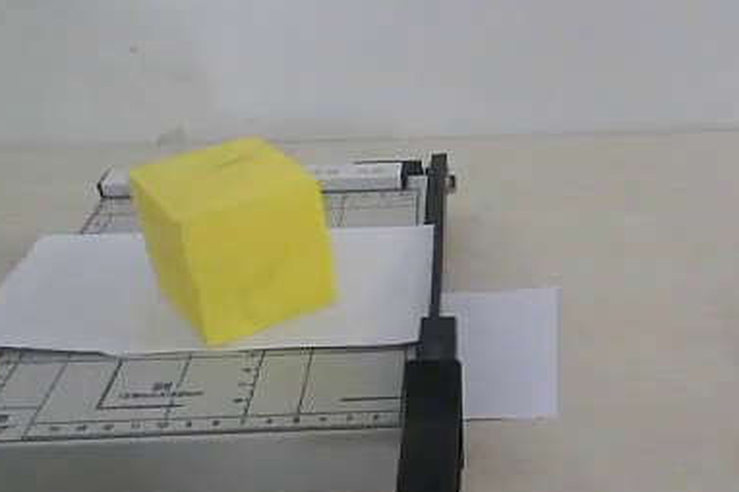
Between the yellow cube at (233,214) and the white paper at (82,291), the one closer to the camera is the yellow cube.
